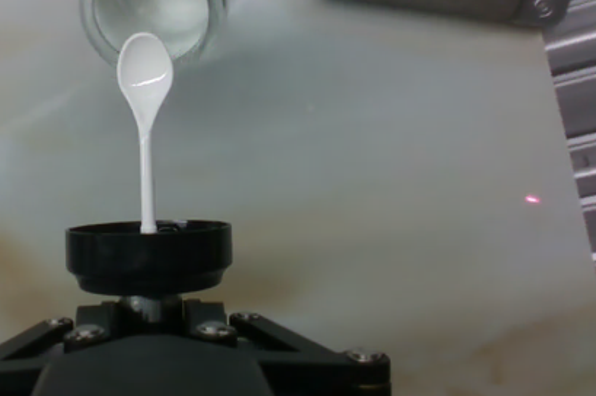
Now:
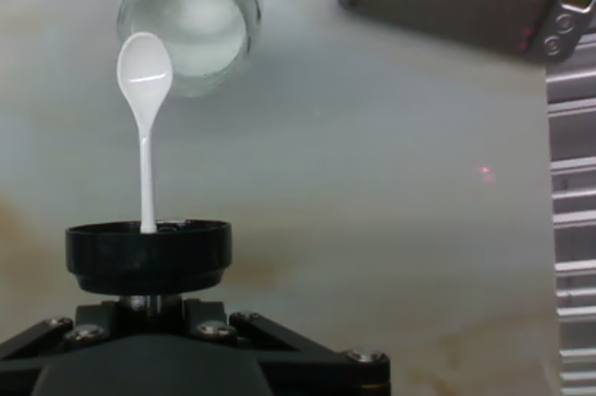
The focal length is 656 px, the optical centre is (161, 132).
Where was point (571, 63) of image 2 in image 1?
[569, 26]
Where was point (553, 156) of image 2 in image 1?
[567, 132]
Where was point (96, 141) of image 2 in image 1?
[89, 161]
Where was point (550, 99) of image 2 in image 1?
[553, 69]
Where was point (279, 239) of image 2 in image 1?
[288, 251]
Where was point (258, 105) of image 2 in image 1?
[248, 105]
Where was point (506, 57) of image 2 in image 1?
[498, 27]
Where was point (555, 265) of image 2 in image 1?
[592, 255]
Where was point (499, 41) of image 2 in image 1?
[485, 8]
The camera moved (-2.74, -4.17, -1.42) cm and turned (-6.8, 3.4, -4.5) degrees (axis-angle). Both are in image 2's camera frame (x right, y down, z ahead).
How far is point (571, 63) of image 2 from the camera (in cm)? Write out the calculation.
Same point in image 1: (569, 26)
Lens distortion: small
Corrected for the turn = (569, 26) rotated by (6.8, -3.4, 4.5) degrees = (535, -20)
Disparity in y = -20 - 63 = -83 px
Pixels from centre = -20 - 132 = -152 px
Depth = (focal length * move down - pixels from centre * move ahead) / disparity = (656 * (-4.17) - (-152) * (-1.42)) / (-83) = (-2735.52 - 215.84) / (-83) = -2951.36 / (-83) = 35.6 cm
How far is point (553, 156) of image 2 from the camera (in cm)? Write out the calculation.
Same point in image 1: (567, 132)
Lens distortion: small
Corrected for the turn = (567, 132) rotated by (6.8, -3.4, 4.5) degrees = (518, 85)
Disparity in y = 85 - 156 = -71 px
Pixels from centre = 85 - 132 = -47 px
Depth = (focal length * move down - pixels from centre * move ahead) / disparity = (656 * (-4.17) - (-47) * (-1.42)) / (-71) = (-2735.52 - 66.74) / (-71) = -2802.26 / (-71) = 39.5 cm
